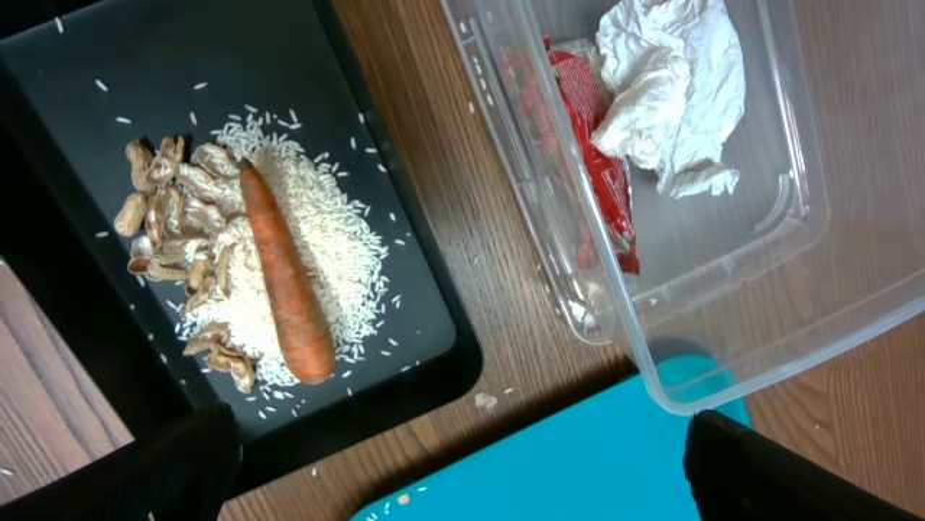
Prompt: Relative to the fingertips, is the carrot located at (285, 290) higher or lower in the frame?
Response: Higher.

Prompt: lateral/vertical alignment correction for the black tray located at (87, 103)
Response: Left: 19.3 centimetres, then up: 4.1 centimetres.

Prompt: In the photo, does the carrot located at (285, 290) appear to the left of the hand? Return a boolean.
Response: True

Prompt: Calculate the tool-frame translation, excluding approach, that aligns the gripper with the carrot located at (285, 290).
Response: Left: 9.5 centimetres, then down: 5.1 centimetres.

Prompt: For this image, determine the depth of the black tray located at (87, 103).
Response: 23.8 centimetres.

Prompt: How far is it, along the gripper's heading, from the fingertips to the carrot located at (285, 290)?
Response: 14.7 centimetres.

